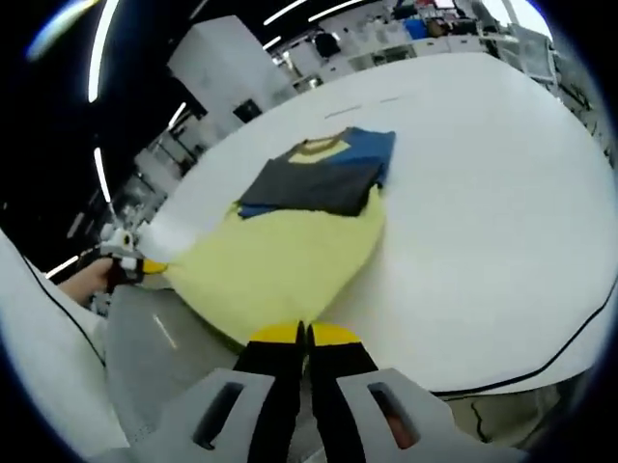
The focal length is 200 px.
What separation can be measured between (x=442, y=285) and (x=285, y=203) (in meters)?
0.268

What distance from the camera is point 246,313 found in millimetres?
213

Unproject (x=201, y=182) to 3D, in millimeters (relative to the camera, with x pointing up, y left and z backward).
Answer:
(253, 531, -930)

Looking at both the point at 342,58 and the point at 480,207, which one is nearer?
the point at 480,207

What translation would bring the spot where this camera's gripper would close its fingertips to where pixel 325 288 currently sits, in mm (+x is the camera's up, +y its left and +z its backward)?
(-2, -9, -74)

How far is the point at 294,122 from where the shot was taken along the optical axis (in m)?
0.671

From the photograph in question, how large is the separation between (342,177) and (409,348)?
0.811 feet

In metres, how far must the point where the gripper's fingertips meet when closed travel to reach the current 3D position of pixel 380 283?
0.079

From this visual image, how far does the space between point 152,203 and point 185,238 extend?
6.082 m

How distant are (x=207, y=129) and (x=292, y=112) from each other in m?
3.290

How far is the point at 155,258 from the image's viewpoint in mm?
667

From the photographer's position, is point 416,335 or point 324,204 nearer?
point 416,335

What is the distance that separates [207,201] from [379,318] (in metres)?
0.669

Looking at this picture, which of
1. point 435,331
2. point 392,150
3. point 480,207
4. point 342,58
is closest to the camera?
point 435,331

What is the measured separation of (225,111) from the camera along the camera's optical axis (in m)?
2.735

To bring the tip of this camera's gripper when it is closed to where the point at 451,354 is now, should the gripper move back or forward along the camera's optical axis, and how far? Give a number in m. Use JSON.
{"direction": "back", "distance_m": 0.022}

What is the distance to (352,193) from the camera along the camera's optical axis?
26.2cm

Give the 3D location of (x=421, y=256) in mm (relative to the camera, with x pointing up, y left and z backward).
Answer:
(-23, -110, -172)

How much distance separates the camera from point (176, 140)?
514.9 cm

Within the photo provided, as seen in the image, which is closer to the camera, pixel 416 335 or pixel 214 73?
pixel 416 335

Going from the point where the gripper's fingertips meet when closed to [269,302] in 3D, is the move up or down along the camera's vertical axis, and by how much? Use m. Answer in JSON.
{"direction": "down", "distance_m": 0.022}

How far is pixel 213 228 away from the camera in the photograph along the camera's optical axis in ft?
1.521

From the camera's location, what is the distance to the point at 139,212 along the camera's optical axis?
4290 mm

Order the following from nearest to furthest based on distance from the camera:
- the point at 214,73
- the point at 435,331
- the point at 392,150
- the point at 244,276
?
the point at 435,331 < the point at 244,276 < the point at 392,150 < the point at 214,73

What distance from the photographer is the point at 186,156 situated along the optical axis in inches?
225.89

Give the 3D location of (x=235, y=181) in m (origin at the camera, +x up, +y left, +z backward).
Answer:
(0.156, 0.217, -0.593)

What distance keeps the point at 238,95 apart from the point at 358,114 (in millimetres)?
2890
